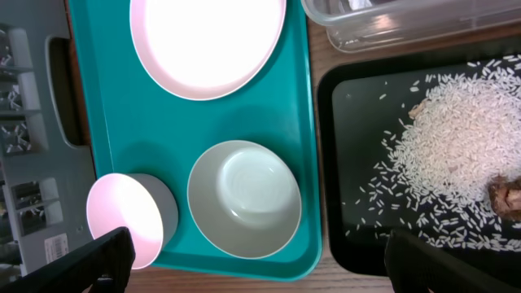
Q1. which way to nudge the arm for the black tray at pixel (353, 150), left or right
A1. right

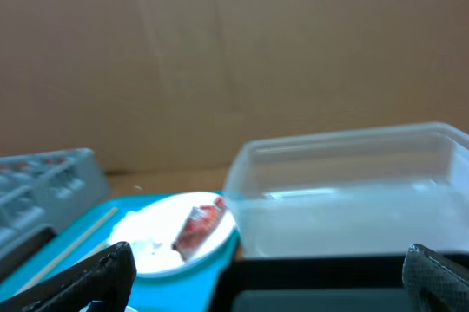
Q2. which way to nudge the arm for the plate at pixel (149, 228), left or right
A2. left

